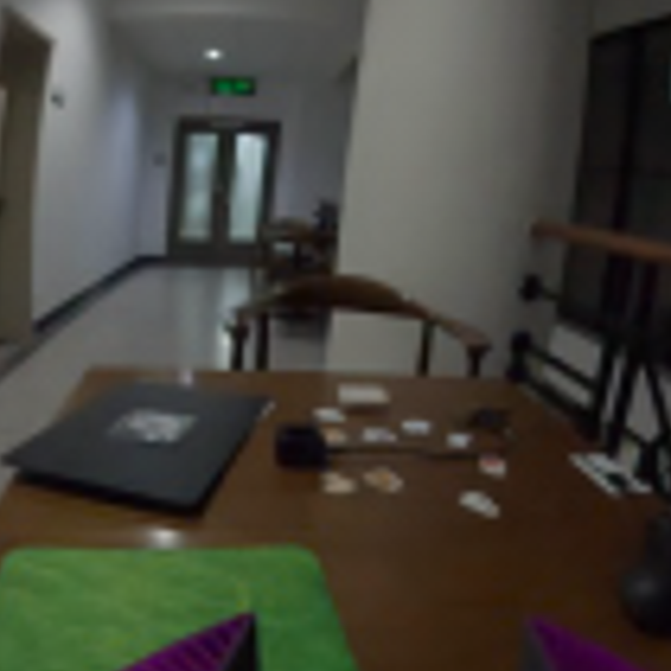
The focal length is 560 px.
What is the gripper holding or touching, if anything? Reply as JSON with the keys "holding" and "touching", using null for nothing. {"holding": null, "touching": null}
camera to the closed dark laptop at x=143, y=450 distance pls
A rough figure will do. 546 millimetres.
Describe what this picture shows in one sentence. A blurry indoor view across a brown wooden table with a flat dark laptop-like object, a green mat and scattered small pale pieces on it, with a chair behind it and a hallway leading to double doors.
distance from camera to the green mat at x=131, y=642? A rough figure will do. 302 millimetres.
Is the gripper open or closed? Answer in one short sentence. The gripper is open.
